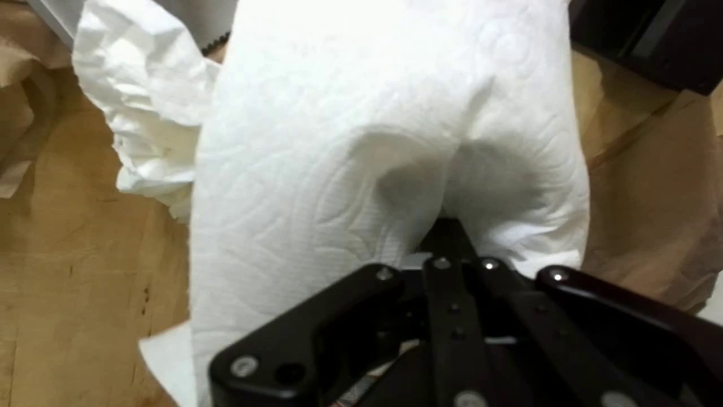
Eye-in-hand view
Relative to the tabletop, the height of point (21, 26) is 2 cm.
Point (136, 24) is 5 cm above the tabletop.
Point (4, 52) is 2 cm above the tabletop.
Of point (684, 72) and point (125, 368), point (125, 368) is lower.
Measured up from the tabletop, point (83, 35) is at 4 cm.
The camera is 21 cm above the tabletop.
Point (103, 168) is 0 cm above the tabletop.
